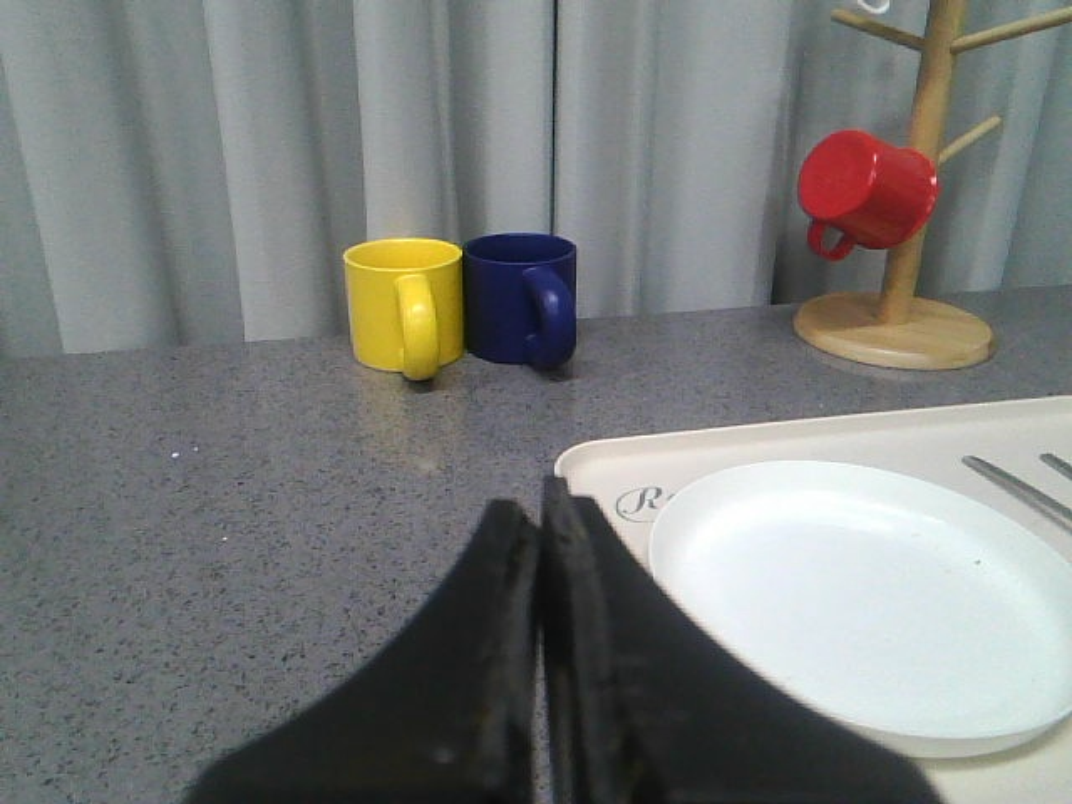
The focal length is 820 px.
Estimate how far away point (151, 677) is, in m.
0.337
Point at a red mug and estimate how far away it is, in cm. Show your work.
Location: (863, 188)
Opposite edges: (854, 131), (881, 248)
Apparent size = √((881 − 854)² + (248 − 131)²) = 120 px
Real size ≈ 8.7 cm
Depth = focal length × real size ÷ apparent size = 820 × 8.7 ÷ 120 = 59.4 cm
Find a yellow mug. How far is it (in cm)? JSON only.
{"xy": [404, 305], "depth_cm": 56.7}
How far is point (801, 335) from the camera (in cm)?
66.6
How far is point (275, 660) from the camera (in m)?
0.344
